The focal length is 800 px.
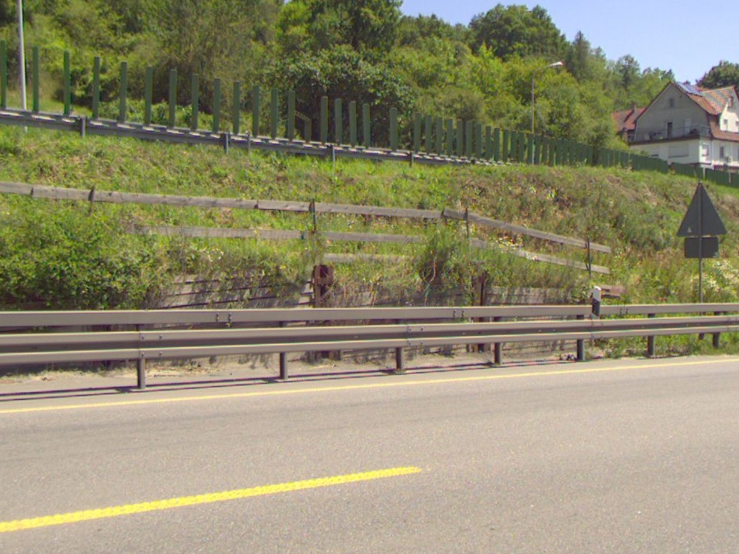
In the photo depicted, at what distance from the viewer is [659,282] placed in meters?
21.0

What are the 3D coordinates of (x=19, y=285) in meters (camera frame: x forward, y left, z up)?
(10.00, 4.56, -0.11)

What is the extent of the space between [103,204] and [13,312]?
10.3ft

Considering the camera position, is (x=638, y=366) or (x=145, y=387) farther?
(x=638, y=366)

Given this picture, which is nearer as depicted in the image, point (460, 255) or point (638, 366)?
point (638, 366)

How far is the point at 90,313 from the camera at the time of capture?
8977 millimetres

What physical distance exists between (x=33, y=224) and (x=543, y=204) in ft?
57.5

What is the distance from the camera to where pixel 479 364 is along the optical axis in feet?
40.0

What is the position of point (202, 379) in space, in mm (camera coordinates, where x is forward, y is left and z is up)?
(9879, 2118, -1235)

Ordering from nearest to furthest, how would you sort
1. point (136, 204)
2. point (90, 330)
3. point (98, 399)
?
point (98, 399), point (90, 330), point (136, 204)

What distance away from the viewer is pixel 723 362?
43.6 ft

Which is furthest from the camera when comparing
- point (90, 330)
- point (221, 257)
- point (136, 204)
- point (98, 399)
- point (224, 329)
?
point (136, 204)

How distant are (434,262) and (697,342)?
5503mm

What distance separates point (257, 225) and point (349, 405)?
5.26 meters

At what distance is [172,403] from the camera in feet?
27.0

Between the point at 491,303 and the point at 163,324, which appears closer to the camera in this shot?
the point at 163,324

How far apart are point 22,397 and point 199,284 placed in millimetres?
4006

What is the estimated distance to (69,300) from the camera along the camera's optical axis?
10506mm

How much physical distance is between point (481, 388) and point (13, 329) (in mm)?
6107

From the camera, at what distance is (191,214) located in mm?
14280

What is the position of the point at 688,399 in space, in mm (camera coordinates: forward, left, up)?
(9492, -3620, -1338)

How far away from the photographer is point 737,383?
35.4 ft

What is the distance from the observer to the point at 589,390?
9850 millimetres
